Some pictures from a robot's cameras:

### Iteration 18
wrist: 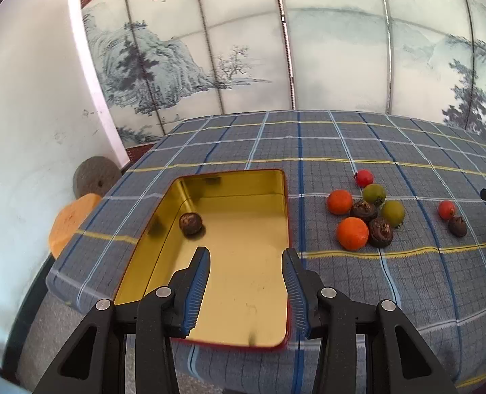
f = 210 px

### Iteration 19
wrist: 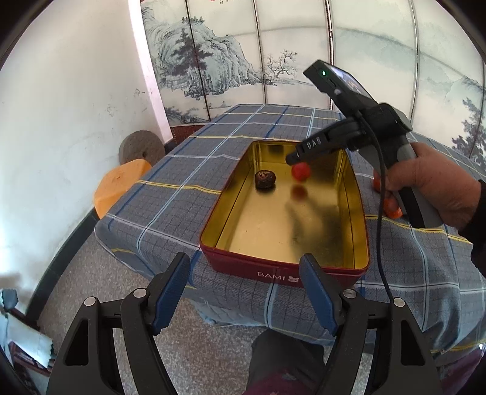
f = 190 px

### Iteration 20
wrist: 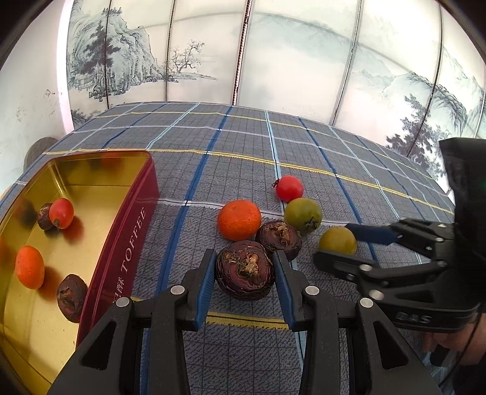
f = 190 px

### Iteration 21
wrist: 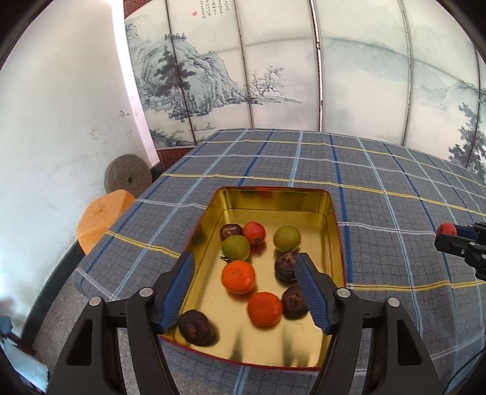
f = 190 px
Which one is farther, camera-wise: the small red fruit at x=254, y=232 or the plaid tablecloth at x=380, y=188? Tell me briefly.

The plaid tablecloth is further.

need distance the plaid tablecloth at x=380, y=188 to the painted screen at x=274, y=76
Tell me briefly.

I get 876mm.

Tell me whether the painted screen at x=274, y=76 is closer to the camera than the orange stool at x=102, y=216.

no

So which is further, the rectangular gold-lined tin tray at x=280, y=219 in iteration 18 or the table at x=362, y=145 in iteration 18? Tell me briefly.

My answer is the table.

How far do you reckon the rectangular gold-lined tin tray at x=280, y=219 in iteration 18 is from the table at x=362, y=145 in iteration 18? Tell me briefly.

Around 296mm, point to point.

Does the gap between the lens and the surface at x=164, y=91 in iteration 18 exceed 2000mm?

no

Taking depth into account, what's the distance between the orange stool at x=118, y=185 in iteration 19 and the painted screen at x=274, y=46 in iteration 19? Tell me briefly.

About 1165mm.

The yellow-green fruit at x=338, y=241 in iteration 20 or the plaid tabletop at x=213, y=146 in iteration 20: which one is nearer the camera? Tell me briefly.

Should be the yellow-green fruit.

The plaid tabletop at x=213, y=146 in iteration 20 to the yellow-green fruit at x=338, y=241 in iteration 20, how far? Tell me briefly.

Around 234mm, point to point.

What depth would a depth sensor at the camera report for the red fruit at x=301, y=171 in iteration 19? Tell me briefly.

Its depth is about 285mm.

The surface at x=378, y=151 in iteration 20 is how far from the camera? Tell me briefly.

Approximately 461mm.

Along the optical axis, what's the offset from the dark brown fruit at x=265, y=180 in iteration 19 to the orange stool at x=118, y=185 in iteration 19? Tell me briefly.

That's about 403mm.

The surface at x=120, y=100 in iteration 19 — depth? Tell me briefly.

About 1128mm from the camera.

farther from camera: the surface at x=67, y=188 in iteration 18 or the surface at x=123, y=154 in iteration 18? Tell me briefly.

The surface at x=123, y=154 in iteration 18 is more distant.

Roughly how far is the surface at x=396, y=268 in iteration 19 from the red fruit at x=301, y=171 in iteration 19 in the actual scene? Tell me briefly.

Around 206mm.

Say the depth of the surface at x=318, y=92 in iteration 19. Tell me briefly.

It's about 852mm away.

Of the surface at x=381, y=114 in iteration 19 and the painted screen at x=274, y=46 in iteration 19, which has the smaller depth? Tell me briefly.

Pretty sure it's the surface at x=381, y=114 in iteration 19.

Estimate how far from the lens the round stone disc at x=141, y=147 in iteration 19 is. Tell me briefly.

1390mm or so.

